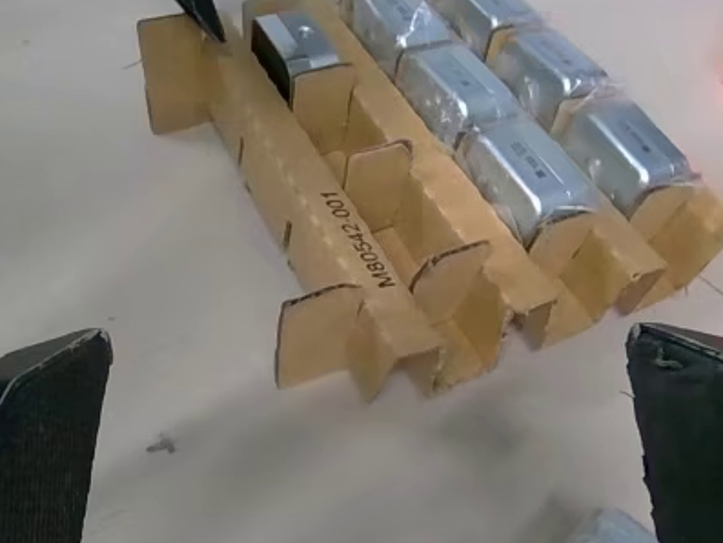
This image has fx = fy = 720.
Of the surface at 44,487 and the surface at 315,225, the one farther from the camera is the surface at 315,225.
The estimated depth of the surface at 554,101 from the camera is 283 millimeters.
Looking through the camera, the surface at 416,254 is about 257 millimeters away.
